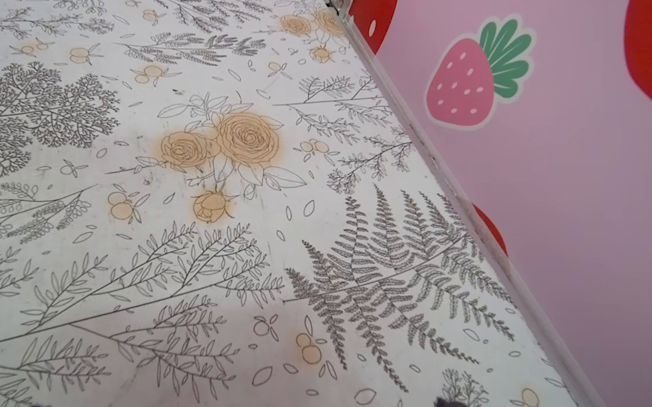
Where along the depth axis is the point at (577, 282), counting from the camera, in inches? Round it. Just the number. 11
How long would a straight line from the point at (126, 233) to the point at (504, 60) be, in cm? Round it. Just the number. 28
